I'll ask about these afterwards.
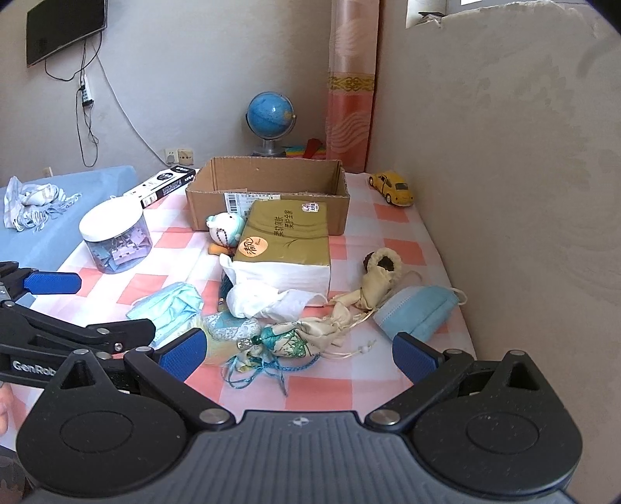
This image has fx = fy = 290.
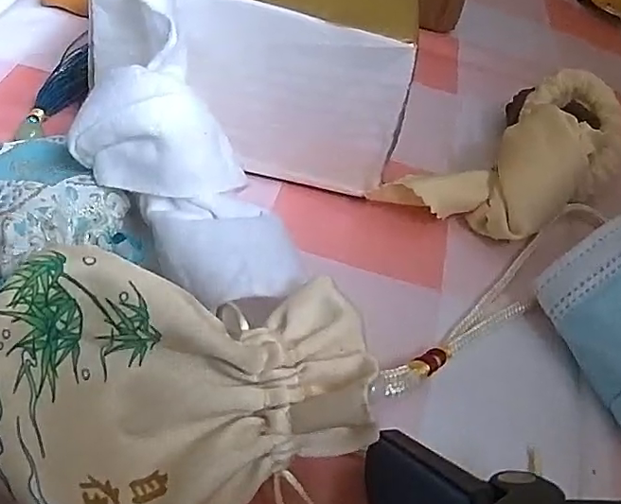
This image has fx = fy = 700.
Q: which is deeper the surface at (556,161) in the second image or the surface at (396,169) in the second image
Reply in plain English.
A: The surface at (396,169) in the second image is deeper.
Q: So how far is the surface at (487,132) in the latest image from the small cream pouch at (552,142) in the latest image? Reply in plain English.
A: About 6.1 centimetres, straight-line.
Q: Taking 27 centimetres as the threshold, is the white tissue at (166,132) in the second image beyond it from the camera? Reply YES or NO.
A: NO
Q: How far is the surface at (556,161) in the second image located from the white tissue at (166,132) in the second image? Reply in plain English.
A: Close to 12.0 centimetres.
